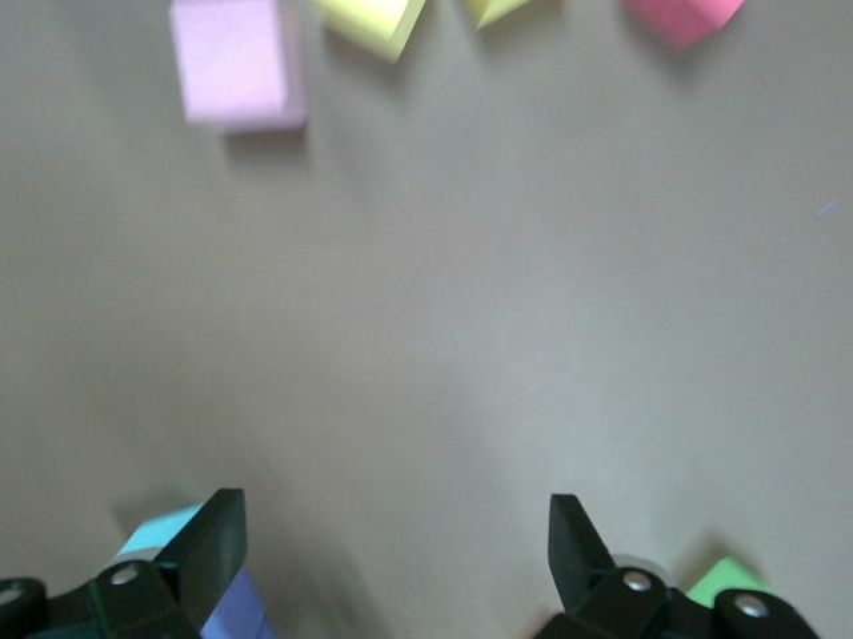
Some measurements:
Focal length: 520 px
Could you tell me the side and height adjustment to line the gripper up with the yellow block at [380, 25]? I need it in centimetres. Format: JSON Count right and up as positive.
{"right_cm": -1.9, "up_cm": 22.2}
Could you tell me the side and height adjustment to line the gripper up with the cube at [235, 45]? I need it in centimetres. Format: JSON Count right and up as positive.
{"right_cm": -10.3, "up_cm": 21.2}
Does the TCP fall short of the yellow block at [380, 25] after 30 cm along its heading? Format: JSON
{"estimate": false}
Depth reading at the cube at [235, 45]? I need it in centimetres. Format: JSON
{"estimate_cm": 29.7}
